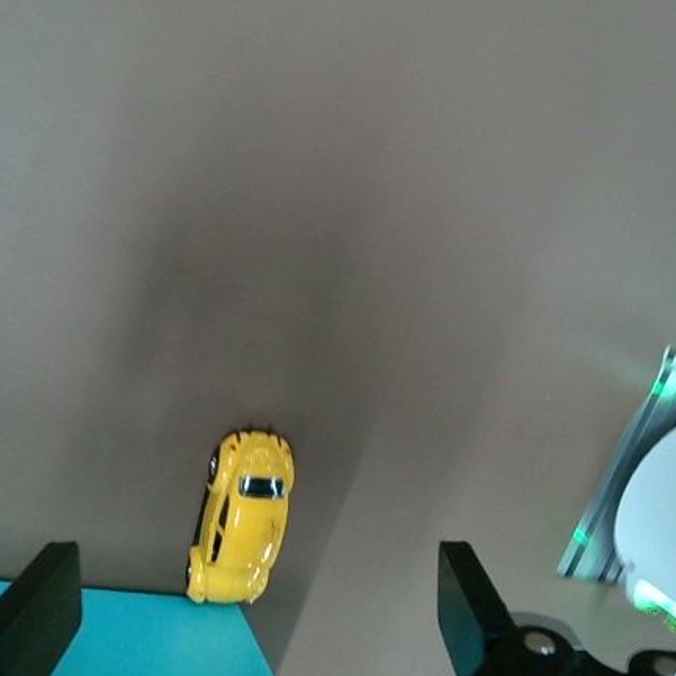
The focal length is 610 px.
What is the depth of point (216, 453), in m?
0.344
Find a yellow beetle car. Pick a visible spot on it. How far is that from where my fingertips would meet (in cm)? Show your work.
Where the fingertips would meet: pixel (261, 553), depth ≈ 16.4 cm
Yellow beetle car: pixel (251, 470), depth ≈ 33.2 cm
Ahead = object depth − fingertip depth = 33.2 − 16.4 = 16.8 cm
Right of the fingertips ≈ -1.6 cm
Down from the fingertips ≈ 1.7 cm
Distance = √(ahead² + right² + down²) = √(16.8² + (-1.6)² + 1.7²) = 17.0 cm
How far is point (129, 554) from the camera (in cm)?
34.7
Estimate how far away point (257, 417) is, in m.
0.349
